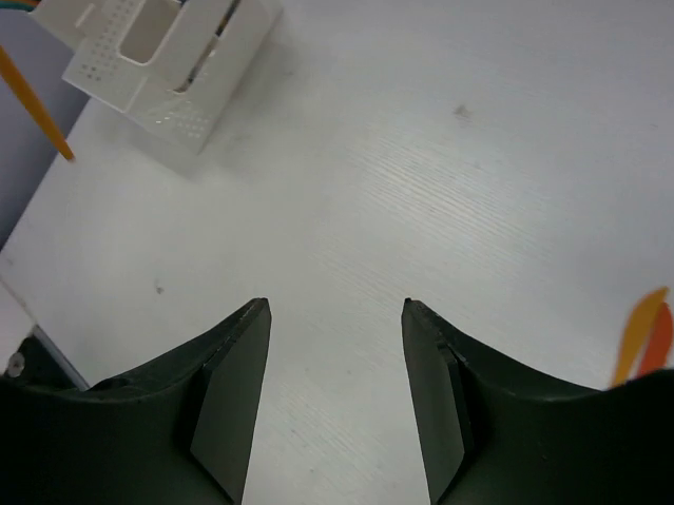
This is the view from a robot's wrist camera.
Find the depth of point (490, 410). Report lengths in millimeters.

63

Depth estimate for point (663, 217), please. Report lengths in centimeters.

29.2

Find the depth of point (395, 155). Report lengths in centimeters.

37.8

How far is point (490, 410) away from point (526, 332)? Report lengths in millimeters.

275

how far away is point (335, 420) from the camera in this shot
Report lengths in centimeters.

35.0

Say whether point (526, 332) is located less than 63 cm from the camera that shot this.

yep

